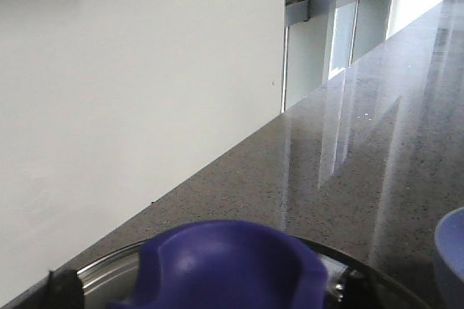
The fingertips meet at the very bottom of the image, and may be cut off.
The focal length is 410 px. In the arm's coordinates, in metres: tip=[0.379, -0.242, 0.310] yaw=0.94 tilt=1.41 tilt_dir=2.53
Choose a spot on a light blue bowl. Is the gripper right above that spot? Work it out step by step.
Light blue bowl: pixel (458, 232)
Where the gripper would land: (212, 301)
Offset right in the picture ≈ 0.203 m
Offset up in the picture ≈ 0.209 m
Picture right, in the arm's axes = (cos(yaw), sin(yaw)) = (cos(0.94), sin(0.94)) = (0.590, 0.808)
Picture up, in the arm's axes = (-sin(yaw), cos(yaw)) = (-0.808, 0.590)
Move = offset right · picture right + offset up · picture up = 0.203 · (0.590, 0.808) + 0.209 · (-0.808, 0.590) = (-0.049, 0.287) m
Goal = tip + move = (0.379, -0.242) + (-0.049, 0.287) = (0.330, 0.045) m
Length of the move = √((-0.049)² + 0.287²) = 0.291 m
Lined up (within 0.02 m)? 0.291 ≥ 0.02, so no
